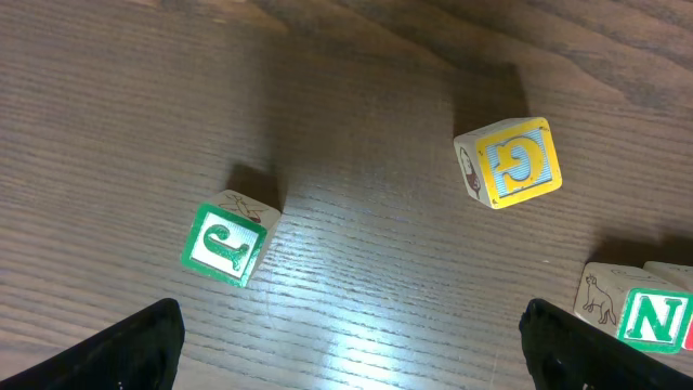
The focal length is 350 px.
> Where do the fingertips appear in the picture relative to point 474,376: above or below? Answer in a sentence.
In the picture, the fingertips are above point 474,376.
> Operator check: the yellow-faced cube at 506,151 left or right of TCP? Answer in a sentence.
From the hand's current position, the yellow-faced cube at 506,151 is to the right.
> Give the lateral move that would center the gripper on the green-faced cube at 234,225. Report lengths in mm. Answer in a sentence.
For the fingers to line up with the green-faced cube at 234,225, the hand should shift 46 mm to the left.
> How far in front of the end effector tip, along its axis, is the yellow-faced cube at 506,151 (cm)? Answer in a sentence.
The approach depth from the fingertips to the yellow-faced cube at 506,151 is about 6.1 cm.
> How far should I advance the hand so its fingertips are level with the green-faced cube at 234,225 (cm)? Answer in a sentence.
The remaining forward travel before the fingers are even with the green-faced cube at 234,225 is 5.3 cm.
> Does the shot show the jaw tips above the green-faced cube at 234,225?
No.
